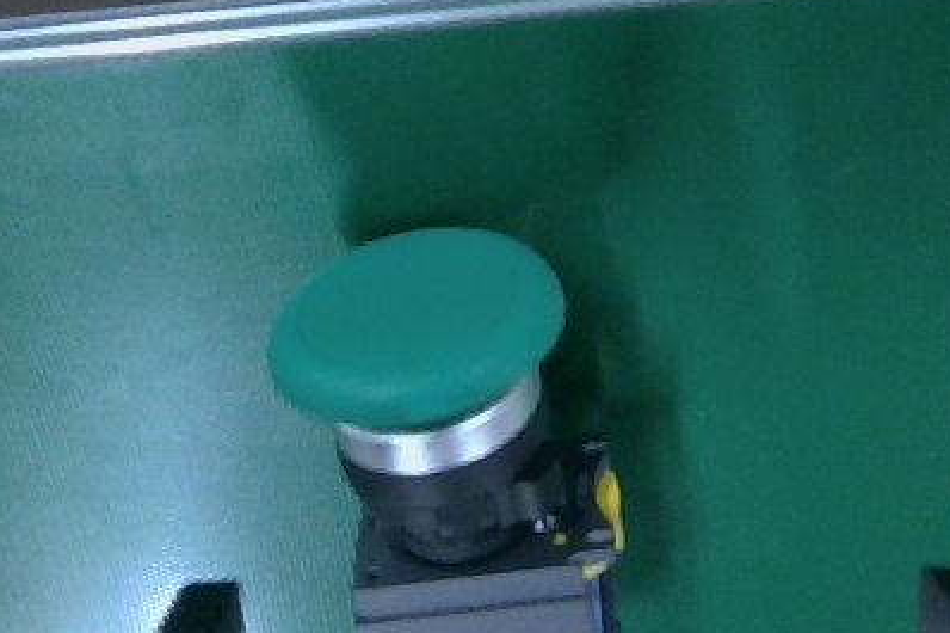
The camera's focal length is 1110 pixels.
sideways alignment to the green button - 0.021 metres to the left
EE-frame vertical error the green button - 0.042 metres up
